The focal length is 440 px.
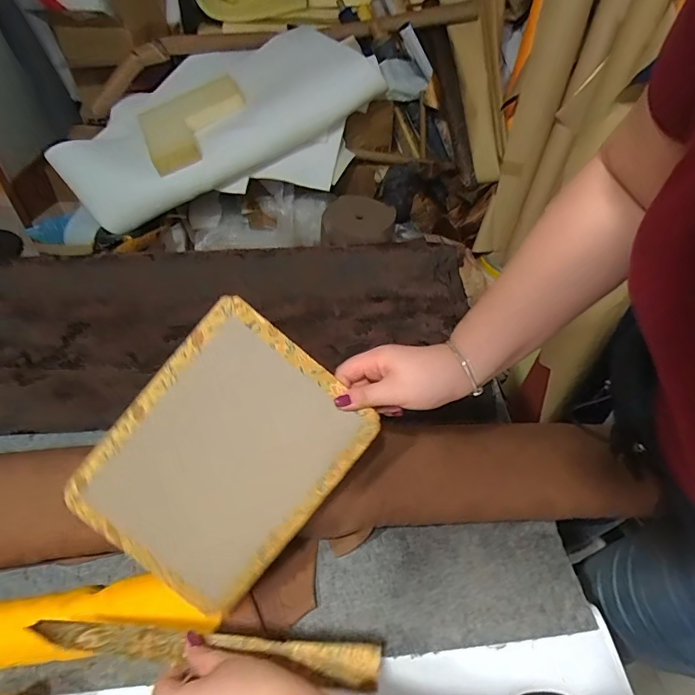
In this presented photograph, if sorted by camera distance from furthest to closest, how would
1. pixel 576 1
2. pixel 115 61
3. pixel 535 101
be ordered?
pixel 115 61
pixel 535 101
pixel 576 1

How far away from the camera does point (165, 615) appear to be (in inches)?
18.91

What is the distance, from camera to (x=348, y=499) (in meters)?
0.524

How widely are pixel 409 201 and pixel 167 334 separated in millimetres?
1163

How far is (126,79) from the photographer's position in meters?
1.509

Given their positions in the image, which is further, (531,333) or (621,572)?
(621,572)

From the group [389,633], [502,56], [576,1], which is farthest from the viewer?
[502,56]

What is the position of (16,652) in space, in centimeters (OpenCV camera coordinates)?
(-33.7, 31.1, 45.3)

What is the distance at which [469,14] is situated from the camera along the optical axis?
146.4 cm

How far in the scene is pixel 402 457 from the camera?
0.545 meters

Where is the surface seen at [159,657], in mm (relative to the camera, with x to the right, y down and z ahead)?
(-163, 268, 385)

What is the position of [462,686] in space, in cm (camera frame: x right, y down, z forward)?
(12.6, 37.2, 48.8)

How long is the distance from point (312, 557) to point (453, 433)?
239 mm

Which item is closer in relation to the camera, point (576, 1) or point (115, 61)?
point (576, 1)

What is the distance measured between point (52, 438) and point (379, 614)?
1.704 feet

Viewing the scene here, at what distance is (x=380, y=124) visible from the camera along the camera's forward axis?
157.1cm

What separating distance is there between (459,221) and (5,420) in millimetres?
1430

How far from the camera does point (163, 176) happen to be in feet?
4.603

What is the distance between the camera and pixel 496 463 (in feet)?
1.829

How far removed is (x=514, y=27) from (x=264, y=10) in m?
0.928

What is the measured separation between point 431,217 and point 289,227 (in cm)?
54.9

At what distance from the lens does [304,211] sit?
1.661 metres

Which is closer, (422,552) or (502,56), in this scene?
(422,552)
